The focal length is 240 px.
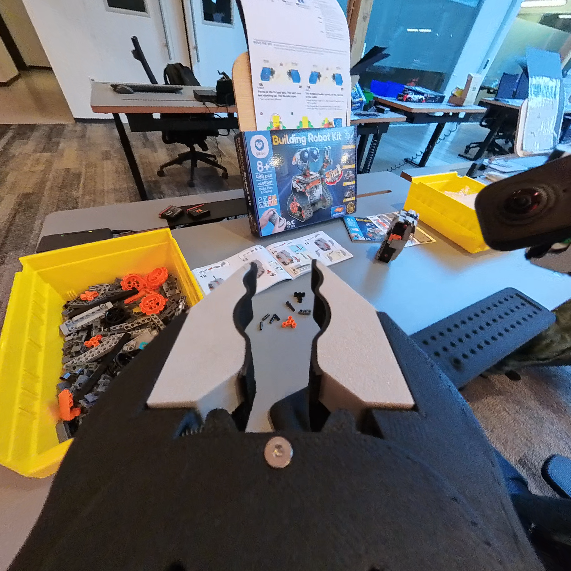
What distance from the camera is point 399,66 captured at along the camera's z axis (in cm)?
446.6

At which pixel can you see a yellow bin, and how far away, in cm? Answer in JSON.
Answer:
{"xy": [28, 340], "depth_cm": 29.8}

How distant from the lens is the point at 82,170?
238.5cm

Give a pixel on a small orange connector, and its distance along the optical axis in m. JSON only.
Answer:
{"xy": [289, 323], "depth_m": 0.434}

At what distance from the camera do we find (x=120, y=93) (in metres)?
1.504

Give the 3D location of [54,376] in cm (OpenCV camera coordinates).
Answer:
(-30.2, 11.9, 31.4)

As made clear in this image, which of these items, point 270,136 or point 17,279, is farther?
point 270,136

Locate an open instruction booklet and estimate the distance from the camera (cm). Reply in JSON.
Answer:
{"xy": [278, 256], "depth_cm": 56.6}

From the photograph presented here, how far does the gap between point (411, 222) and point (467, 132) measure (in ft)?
20.758

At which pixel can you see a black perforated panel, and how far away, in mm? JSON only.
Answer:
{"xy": [482, 333], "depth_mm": 435}

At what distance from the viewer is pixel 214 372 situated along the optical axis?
71 mm

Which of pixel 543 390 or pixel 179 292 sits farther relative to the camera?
pixel 543 390

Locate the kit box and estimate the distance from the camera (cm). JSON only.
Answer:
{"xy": [299, 182], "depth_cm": 59.4}

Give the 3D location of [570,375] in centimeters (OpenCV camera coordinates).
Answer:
(146.8, 46.3, 123.4)

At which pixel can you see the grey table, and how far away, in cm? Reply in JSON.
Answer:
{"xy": [417, 287], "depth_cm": 54.4}

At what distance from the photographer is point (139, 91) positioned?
5.225 ft

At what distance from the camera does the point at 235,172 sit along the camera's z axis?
271.1cm

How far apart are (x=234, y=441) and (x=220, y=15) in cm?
506.4

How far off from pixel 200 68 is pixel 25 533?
15.990ft

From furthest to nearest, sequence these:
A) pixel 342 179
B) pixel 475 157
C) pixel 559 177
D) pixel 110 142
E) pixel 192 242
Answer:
pixel 475 157
pixel 110 142
pixel 342 179
pixel 192 242
pixel 559 177

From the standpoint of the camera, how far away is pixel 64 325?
1.212 feet

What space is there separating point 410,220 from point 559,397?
54.74 inches

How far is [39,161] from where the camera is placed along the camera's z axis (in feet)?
8.017
